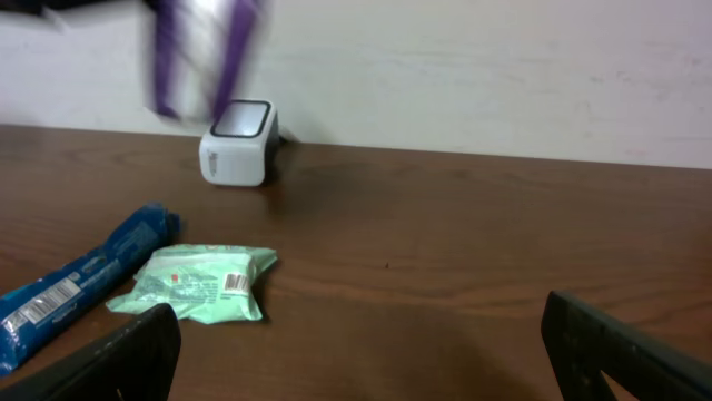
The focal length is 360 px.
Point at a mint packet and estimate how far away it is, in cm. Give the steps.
Position in the image: (198, 277)
Edge pixels: (188, 317), (194, 245)
Apparent size = sqrt((194 - 188)^2 + (317 - 245)^2) = 72 px
Physical size: about 6.4 cm
Distance = focal length * physical size / apparent size = 360 * 6.4 / 72 = 32.0 cm
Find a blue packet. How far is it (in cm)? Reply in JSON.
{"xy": [40, 307], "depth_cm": 27.4}
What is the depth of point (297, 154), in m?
0.60
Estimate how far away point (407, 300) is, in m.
0.33
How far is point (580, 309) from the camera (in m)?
0.08
